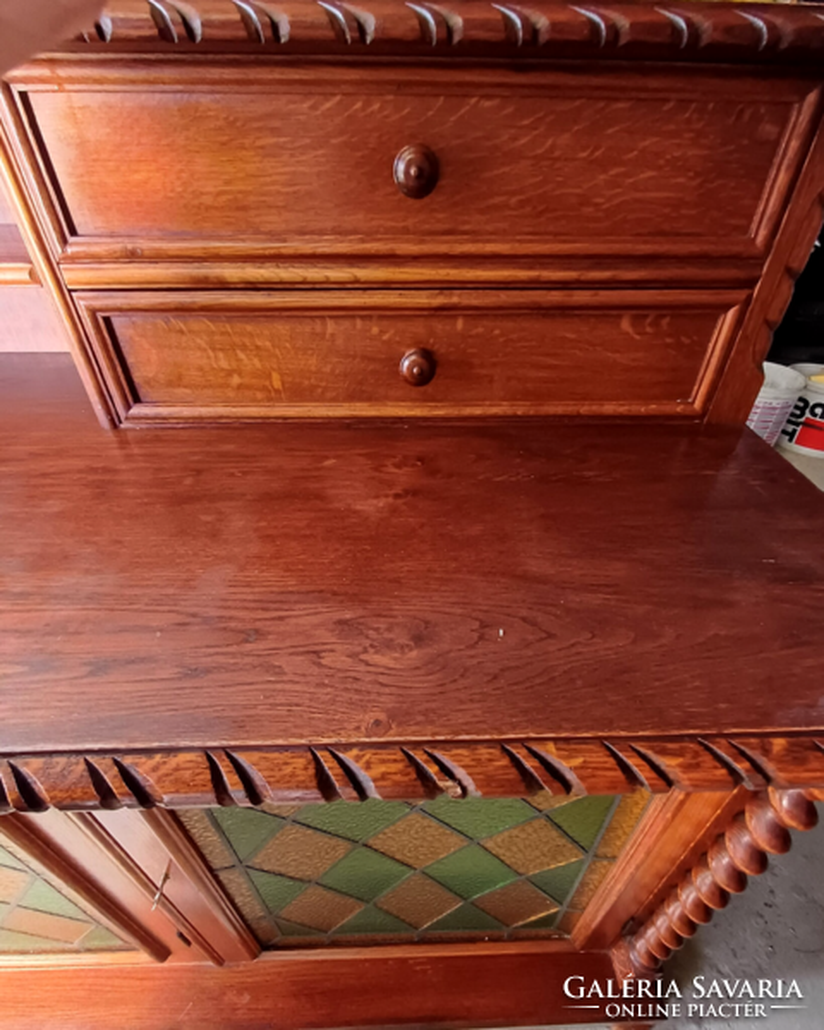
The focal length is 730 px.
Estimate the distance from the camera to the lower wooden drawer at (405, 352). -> 22.5 inches
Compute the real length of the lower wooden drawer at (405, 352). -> 19.3 inches
